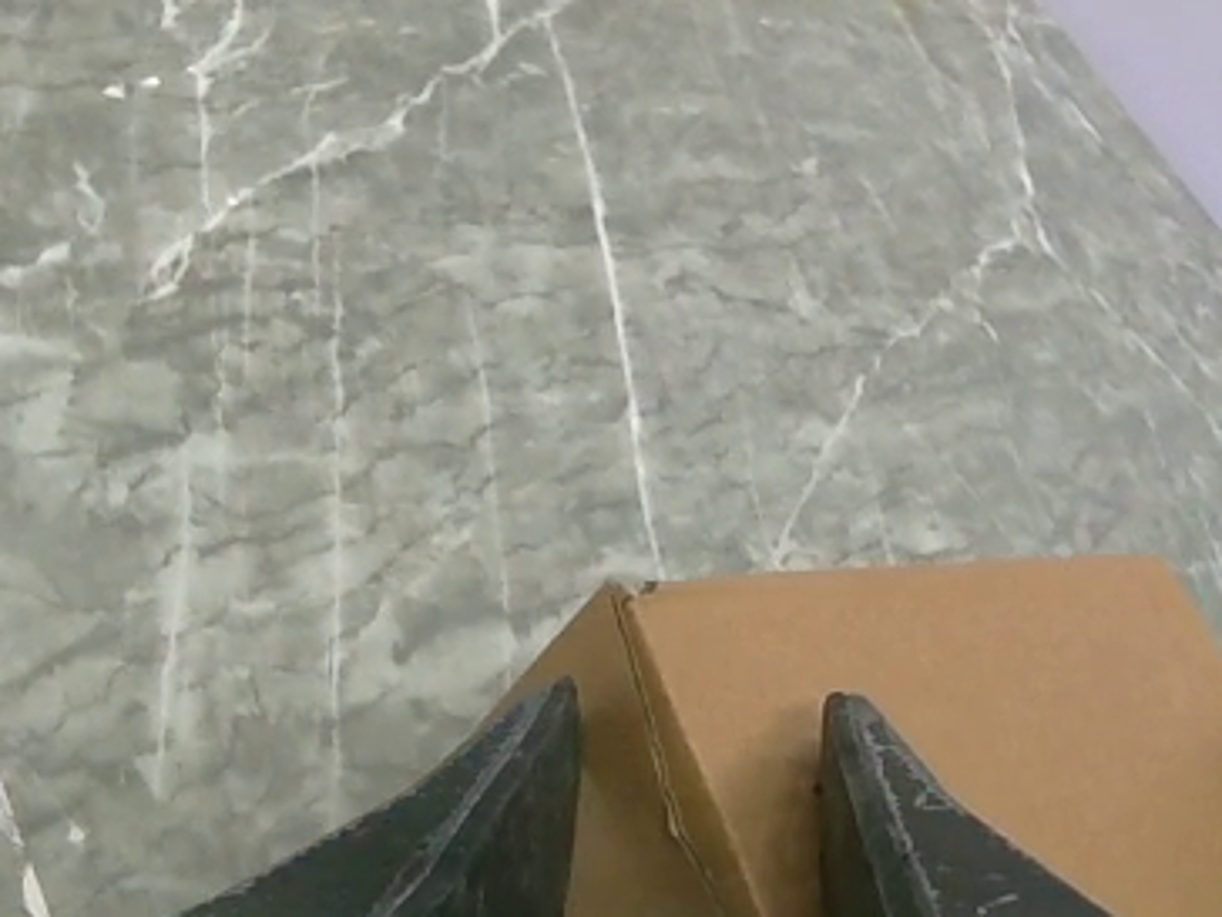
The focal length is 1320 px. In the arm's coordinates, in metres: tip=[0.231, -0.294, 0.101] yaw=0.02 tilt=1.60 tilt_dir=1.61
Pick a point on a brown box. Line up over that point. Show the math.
Brown box: pixel (1069, 696)
Spot straight below the gripper: (695, 718)
Error right in the image ≈ 0.056 m
Error up in the image ≈ 0.023 m
Image right, in the arm's axes = (cos(yaw), sin(yaw)) = (cos(0.02), sin(0.02)) = (1.000, 0.020)
Image up, in the arm's axes = (-sin(yaw), cos(yaw)) = (-0.020, 1.000)
Move = error right * image right + error up * image up = 0.056 * (1.000, 0.020) + 0.023 * (-0.020, 1.000) = (0.056, 0.024) m
New position = tip + move = (0.231, -0.294) + (0.056, 0.024) = (0.287, -0.270) m
Length of the move = sqrt(0.056^2 + 0.024^2) = 0.061 m
Already lined up (within 0.02 m)? 0.061 >= 0.02, so no
